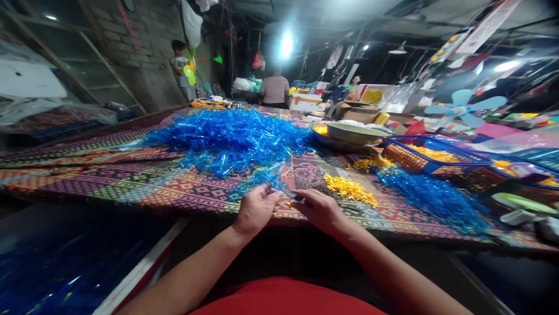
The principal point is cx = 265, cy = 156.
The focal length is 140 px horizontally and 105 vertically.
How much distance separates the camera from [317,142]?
0.705m

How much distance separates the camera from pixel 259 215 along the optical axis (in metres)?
0.232

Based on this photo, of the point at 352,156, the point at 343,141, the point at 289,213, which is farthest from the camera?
the point at 352,156

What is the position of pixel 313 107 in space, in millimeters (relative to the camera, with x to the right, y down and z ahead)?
(822, -1123, 2361)

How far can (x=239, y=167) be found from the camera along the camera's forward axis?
478 millimetres

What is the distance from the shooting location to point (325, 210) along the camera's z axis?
0.804 feet

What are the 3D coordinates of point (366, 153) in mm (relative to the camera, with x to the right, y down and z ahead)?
(531, -26, 720)

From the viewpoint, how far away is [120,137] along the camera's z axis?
0.580 m

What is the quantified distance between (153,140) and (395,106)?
1.779 m

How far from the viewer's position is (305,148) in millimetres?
665

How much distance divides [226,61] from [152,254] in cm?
717.3

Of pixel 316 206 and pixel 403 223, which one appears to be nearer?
pixel 316 206

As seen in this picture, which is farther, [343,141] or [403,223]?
[343,141]

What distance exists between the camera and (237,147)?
1.857 feet

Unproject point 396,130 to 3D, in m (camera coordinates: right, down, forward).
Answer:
(0.854, -0.234, 0.897)

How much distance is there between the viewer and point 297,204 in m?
0.291

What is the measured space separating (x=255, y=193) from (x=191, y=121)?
51.7 centimetres

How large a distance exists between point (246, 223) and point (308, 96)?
2.699m

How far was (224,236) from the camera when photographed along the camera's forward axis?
22.0 cm

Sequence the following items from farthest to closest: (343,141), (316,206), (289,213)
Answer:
(343,141), (289,213), (316,206)

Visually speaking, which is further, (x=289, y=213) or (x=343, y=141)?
(x=343, y=141)

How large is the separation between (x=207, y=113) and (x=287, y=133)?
383 mm

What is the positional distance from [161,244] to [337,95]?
1.396 metres
